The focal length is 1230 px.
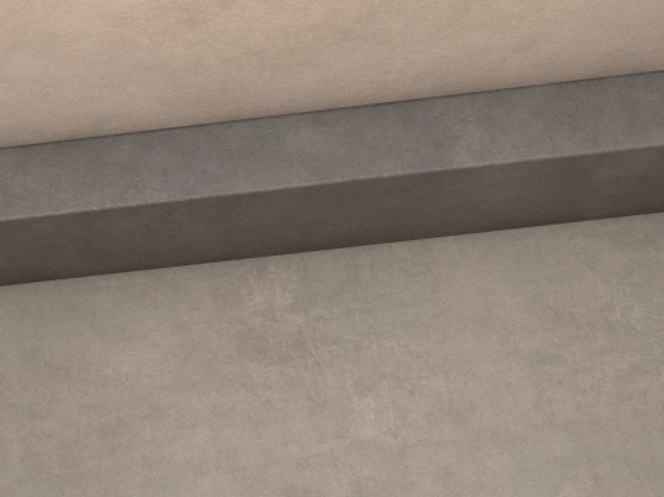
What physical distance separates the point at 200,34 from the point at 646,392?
2409 mm

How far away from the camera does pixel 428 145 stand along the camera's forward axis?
15.4 ft

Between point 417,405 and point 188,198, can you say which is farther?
point 417,405

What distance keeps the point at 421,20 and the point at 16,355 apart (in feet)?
7.32

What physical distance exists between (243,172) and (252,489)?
1315 mm

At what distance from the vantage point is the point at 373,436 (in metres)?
5.08

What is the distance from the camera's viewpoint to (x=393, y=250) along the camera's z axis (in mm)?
5353

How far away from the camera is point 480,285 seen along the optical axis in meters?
5.31

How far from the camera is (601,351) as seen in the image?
523 centimetres

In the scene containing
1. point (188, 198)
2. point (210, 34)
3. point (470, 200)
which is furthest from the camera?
point (470, 200)

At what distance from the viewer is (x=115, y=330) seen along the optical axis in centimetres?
520

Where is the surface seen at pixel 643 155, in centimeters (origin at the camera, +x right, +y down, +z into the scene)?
(115, -34, 480)

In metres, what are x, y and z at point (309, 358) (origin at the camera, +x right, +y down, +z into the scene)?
(-0.09, 0.46, 5.18)

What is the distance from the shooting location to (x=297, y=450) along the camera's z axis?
5051 mm

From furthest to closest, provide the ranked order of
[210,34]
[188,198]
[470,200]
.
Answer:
[470,200]
[188,198]
[210,34]

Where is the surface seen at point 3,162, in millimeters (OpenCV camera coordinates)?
(-1248, -330, 4636)

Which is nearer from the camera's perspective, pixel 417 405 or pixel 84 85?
pixel 84 85

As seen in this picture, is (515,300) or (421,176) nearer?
(421,176)

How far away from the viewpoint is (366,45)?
4.32 meters

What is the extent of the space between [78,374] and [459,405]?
1.59 metres

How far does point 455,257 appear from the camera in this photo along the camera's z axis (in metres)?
5.35

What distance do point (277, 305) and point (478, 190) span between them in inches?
38.5

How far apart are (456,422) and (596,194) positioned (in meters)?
1.07
